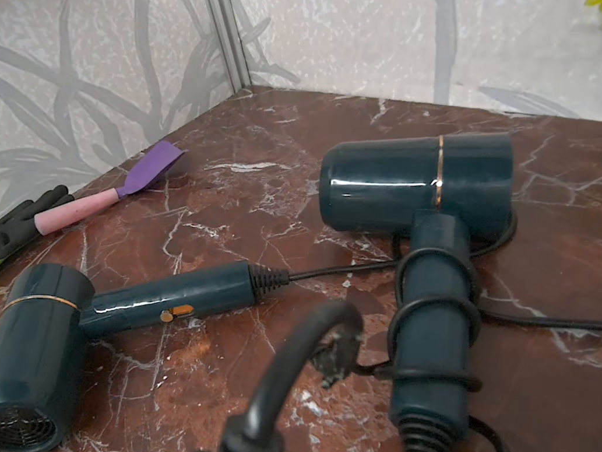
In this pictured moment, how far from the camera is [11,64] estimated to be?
1.659ft

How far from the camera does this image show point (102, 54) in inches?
23.16

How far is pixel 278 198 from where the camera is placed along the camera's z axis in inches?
16.03

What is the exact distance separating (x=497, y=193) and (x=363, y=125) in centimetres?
24.2

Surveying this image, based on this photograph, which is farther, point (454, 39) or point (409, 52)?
point (409, 52)

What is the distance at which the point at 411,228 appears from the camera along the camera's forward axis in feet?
0.905

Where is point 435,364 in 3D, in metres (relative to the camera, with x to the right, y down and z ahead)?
(0.059, 0.059, 0.190)

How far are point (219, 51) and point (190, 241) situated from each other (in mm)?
471

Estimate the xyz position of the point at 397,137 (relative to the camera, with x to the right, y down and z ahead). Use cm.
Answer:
(9.7, -8.7, 44.6)

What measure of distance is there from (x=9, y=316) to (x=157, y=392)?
4.65 inches

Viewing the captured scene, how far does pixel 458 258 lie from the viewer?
0.763 ft

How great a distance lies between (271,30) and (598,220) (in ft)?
1.697

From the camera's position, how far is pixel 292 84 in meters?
0.687

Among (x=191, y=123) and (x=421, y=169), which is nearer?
(x=421, y=169)

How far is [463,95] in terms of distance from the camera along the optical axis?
49.9 centimetres

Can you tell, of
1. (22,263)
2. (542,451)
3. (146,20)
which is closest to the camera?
(542,451)

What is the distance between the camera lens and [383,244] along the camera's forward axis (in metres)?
0.326

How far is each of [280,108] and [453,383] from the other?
46.8 centimetres

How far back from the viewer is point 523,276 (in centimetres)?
27.9

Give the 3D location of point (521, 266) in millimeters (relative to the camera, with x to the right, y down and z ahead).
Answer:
(139, 25, 286)

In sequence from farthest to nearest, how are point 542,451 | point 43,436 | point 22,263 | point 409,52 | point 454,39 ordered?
point 409,52, point 454,39, point 22,263, point 43,436, point 542,451

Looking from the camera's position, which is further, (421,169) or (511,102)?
(511,102)

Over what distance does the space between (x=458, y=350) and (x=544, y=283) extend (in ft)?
0.345
